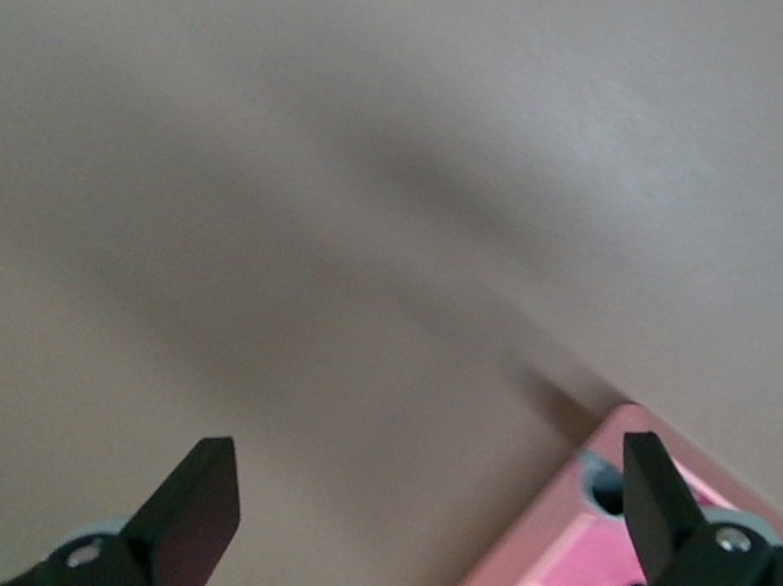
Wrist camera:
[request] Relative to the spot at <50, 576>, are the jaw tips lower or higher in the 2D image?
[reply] The jaw tips are higher in the 2D image.
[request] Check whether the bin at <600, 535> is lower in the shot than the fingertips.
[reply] Yes.
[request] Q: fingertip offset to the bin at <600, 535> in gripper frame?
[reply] The bin at <600, 535> is 10.0 cm right, 20.5 cm down and 27.0 cm forward.
